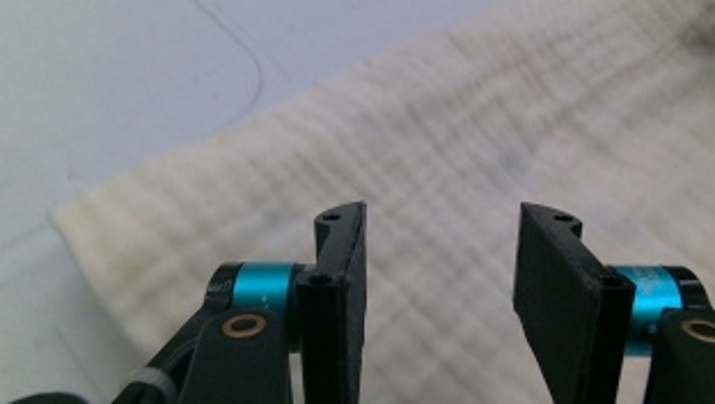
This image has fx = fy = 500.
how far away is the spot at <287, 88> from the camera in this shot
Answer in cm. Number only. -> 18.9
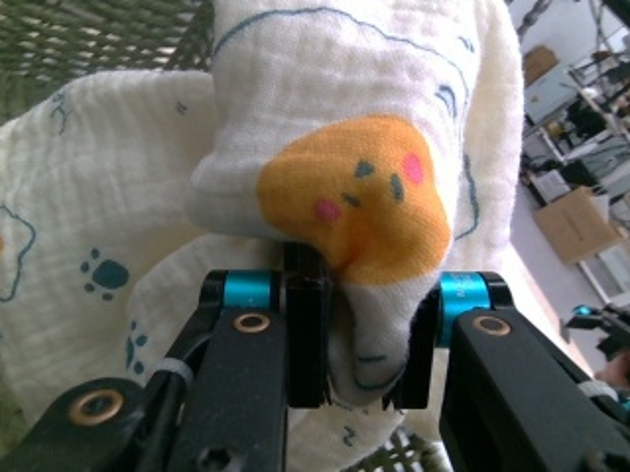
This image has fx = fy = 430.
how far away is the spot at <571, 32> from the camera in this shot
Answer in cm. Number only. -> 408.0
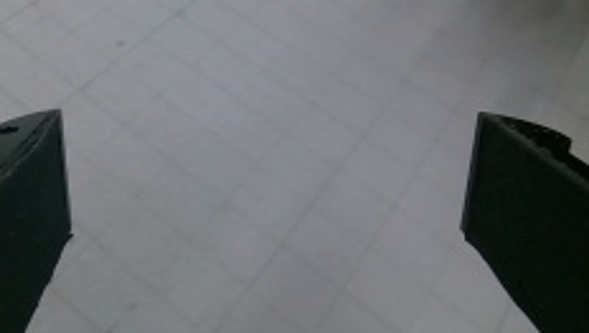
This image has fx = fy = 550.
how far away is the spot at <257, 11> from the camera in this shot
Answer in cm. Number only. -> 24.9
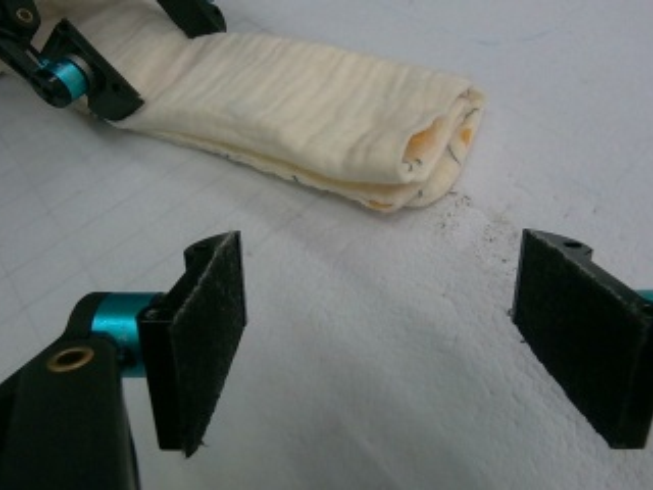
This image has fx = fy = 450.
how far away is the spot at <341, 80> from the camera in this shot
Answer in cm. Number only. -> 18.0
